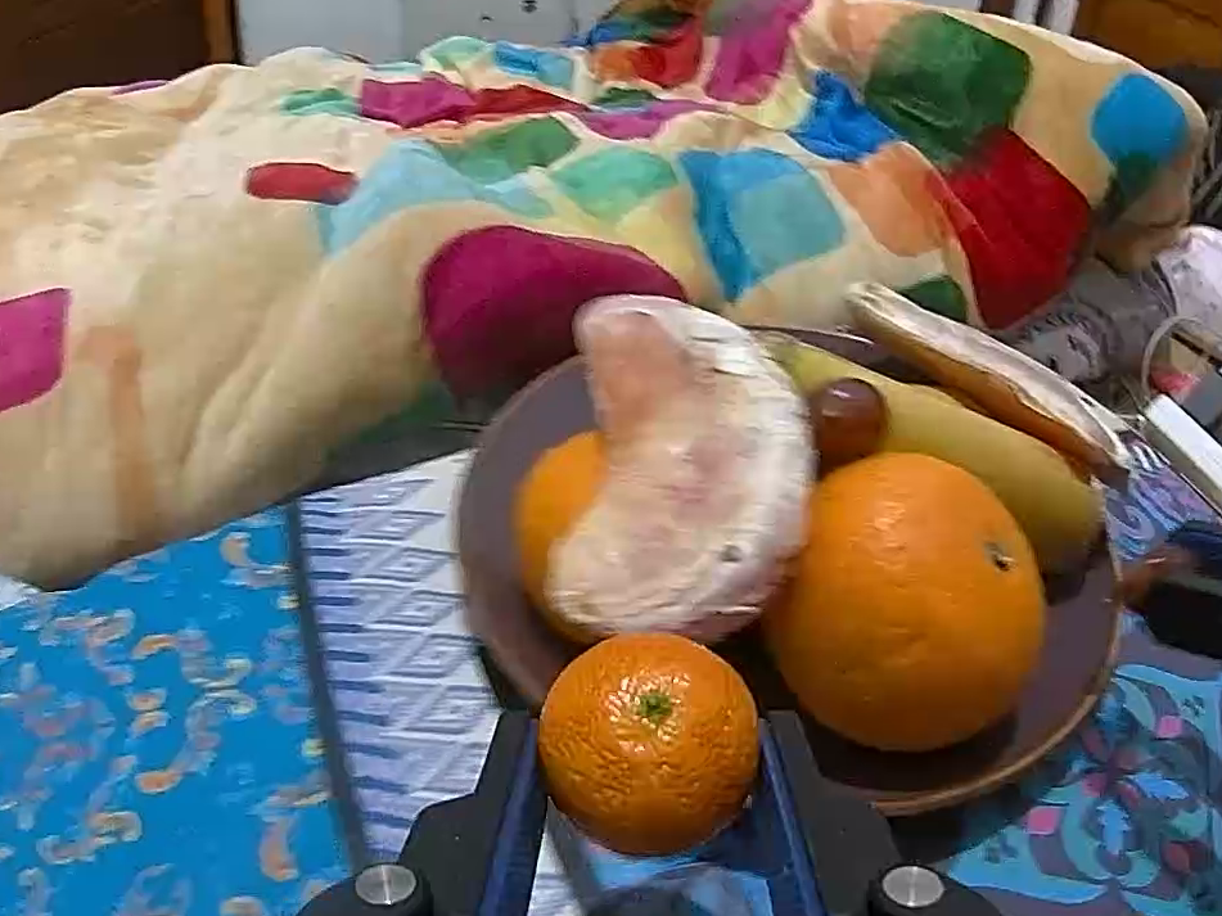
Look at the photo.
> On the image's horizontal axis, does the small mandarin at column 646, row 744 fall left or right of the dark grape at column 847, row 416?
A) right B) left
B)
> The small mandarin at column 646, row 744 is staying where it is; to get the banana at column 984, row 446 there, must it go farther from the camera or closer to it?
A) closer B) farther
A)
> I'm trying to figure out the layout here. Is the small mandarin at column 646, row 744 on the left or the right of the banana at column 984, row 446 in the photo?
A) right B) left
B)
